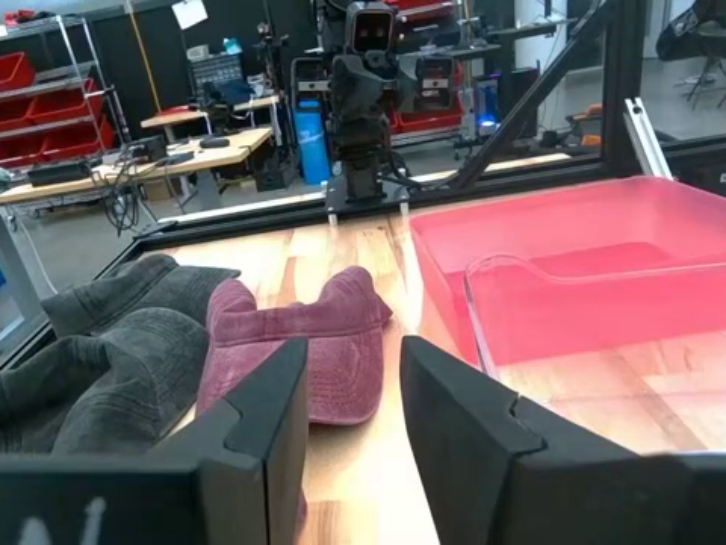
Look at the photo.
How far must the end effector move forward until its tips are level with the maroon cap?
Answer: 0.227 m
